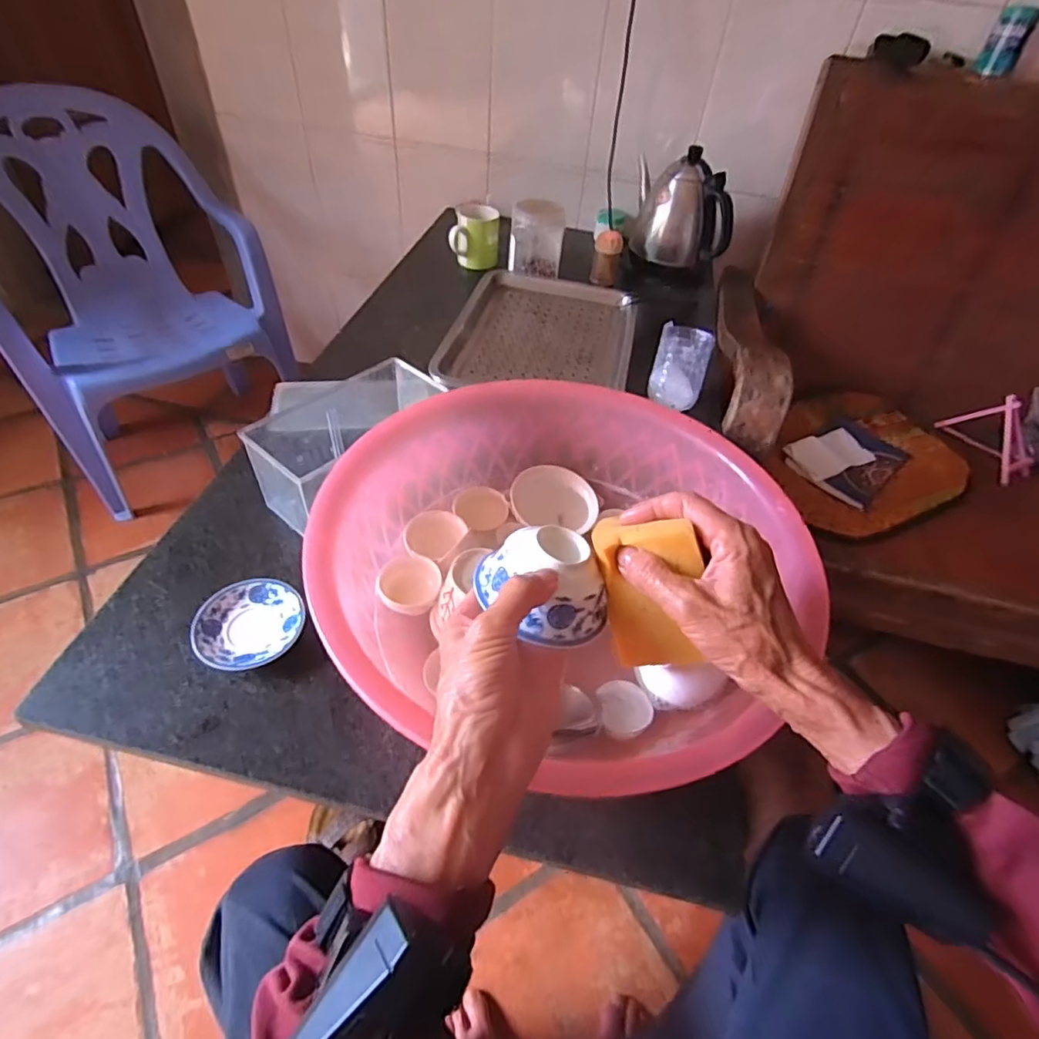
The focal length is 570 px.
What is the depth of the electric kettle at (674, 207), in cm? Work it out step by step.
Edges: (691, 144), (691, 269)
Physical size ≈ 23.3 cm
Size in the image = 269 − 144 = 125 px
Depth = focal length × physical size / size in the image = 570 × 23.3 / 125 = 106.2 cm
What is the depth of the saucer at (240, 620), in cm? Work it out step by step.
Edges: (190, 624), (305, 623)
Physical size ≈ 10.3 cm
Size in the image = √((305 − 190)² + (624 − 623)²) = 115 px
Depth = focal length × physical size / size in the image = 570 × 10.3 / 115 = 51.1 cm
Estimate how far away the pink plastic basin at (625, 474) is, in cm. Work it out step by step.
Edges: (302, 580), (829, 583)
Physical size ≈ 45.6 cm
Size in the image = √((829 − 302)² + (583 − 580)²) = 527 px
Depth = focal length × physical size / size in the image = 570 × 45.6 / 527 = 49.3 cm
